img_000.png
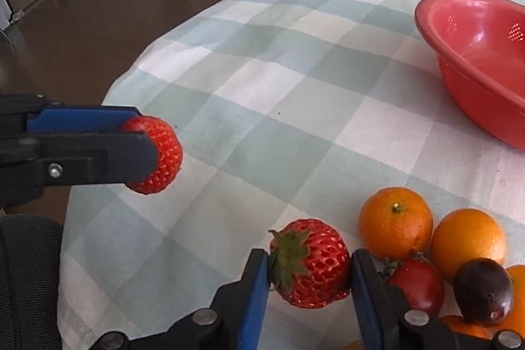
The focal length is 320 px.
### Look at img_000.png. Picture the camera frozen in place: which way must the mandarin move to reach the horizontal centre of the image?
left

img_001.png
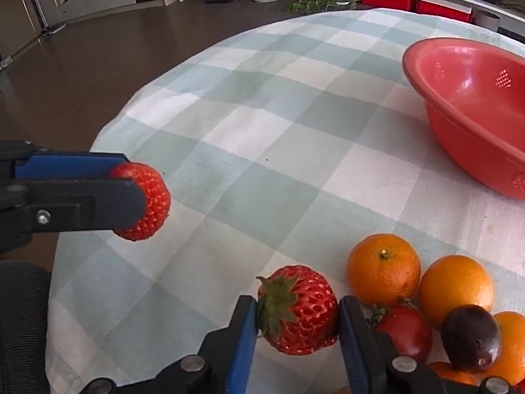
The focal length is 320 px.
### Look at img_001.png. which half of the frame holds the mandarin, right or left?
right

